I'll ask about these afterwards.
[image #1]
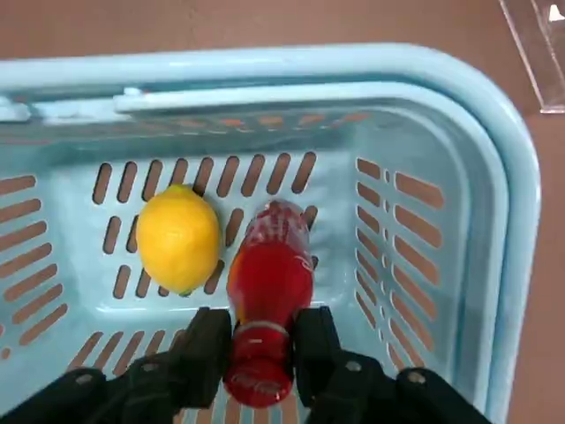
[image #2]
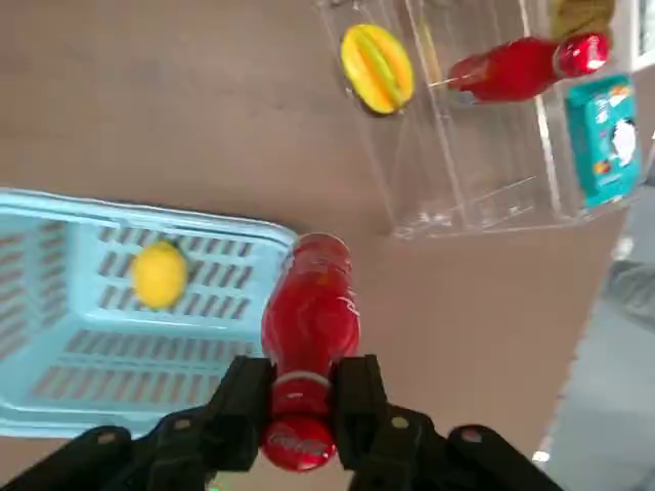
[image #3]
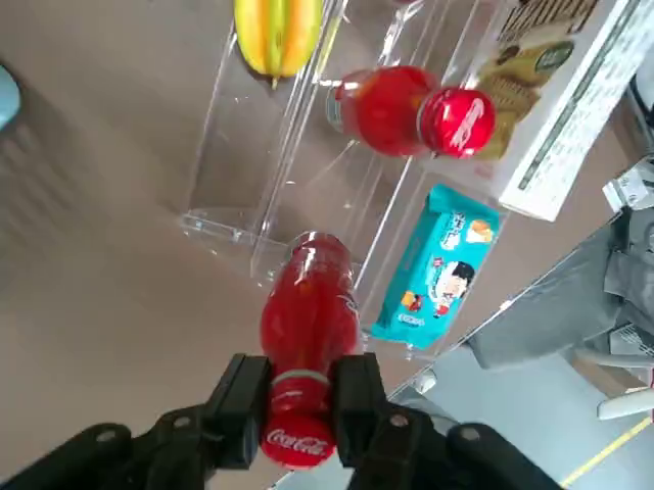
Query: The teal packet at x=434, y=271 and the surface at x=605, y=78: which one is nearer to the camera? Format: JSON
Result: {"value": "surface at x=605, y=78"}
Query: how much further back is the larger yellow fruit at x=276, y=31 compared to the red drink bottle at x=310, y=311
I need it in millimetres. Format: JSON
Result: {"value_mm": 152}
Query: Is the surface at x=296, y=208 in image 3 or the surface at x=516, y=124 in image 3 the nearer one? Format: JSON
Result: {"value": "surface at x=516, y=124 in image 3"}
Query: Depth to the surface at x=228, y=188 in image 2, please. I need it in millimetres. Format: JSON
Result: {"value_mm": 512}
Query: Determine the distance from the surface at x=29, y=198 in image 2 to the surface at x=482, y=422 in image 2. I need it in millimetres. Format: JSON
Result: {"value_mm": 714}
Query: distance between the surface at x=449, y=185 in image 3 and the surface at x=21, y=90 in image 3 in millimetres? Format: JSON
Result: {"value_mm": 372}
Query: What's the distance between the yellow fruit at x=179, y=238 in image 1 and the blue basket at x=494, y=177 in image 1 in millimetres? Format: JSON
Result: {"value_mm": 203}
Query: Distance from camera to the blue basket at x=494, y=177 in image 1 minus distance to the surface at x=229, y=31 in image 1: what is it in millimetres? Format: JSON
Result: {"value_mm": -143}
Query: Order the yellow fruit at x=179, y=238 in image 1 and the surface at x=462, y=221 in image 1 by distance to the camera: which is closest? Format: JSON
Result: {"value": "surface at x=462, y=221 in image 1"}
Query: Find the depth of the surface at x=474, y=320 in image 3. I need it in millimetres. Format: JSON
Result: {"value_mm": 534}
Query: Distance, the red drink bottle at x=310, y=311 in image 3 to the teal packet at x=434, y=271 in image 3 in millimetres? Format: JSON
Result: {"value_mm": 141}
